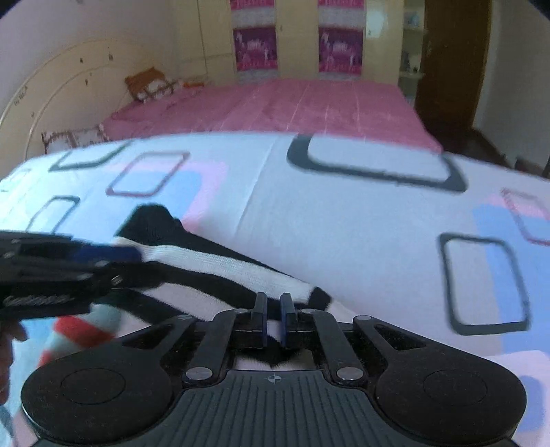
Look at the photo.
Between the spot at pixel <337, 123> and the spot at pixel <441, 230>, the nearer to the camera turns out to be the spot at pixel <441, 230>.
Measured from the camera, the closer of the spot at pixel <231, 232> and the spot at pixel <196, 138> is the spot at pixel <231, 232>.
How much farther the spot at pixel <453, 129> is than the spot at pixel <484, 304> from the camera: 77.9 in.
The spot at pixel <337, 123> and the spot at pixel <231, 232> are 35.1 in apart.
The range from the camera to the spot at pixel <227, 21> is 63.1 in.
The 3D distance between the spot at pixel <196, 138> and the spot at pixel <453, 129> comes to 114.6 in.
